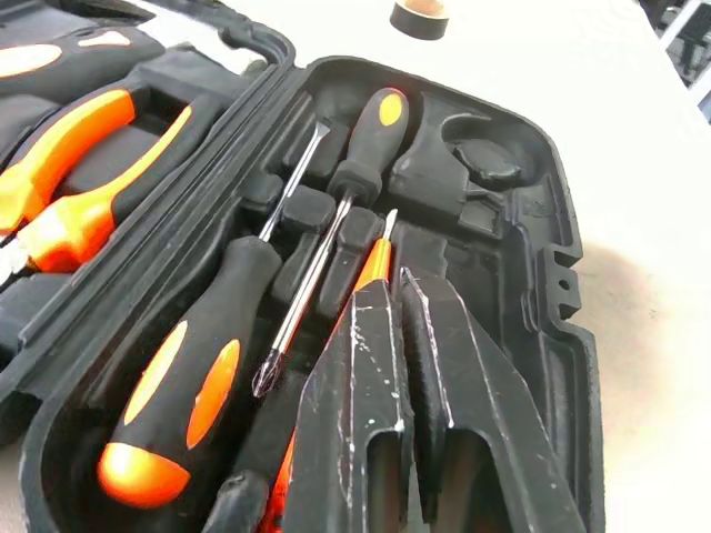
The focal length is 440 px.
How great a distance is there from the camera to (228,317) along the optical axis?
0.421 feet

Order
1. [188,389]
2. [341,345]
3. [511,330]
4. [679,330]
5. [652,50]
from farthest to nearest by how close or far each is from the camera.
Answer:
[652,50], [679,330], [511,330], [188,389], [341,345]

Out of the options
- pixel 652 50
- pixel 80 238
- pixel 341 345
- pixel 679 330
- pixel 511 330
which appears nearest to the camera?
pixel 341 345

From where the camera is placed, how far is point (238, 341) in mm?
126

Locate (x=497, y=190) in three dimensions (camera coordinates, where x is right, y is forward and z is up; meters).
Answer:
(0.069, 0.218, 0.039)

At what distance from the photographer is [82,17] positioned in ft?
0.762

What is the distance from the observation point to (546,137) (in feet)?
0.747

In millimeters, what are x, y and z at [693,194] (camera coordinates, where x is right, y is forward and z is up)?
(218, 283, 48)

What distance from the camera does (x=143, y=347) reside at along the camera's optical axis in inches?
4.79

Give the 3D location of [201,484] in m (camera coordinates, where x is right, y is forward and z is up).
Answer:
(-0.040, 0.111, -0.056)

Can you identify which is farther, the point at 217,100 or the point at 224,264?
the point at 217,100

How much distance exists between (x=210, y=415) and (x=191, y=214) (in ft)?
0.220

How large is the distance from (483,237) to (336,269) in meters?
0.076

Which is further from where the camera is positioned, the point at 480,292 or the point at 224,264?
the point at 480,292

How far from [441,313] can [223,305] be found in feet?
0.261

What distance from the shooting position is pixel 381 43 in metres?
0.325

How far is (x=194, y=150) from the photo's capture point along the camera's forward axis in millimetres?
172

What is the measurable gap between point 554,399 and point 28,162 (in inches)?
7.43

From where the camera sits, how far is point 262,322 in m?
0.145

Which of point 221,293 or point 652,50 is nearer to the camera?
point 221,293

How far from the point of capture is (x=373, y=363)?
6.3 cm

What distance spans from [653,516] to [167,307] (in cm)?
16.8

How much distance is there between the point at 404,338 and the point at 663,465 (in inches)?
5.49
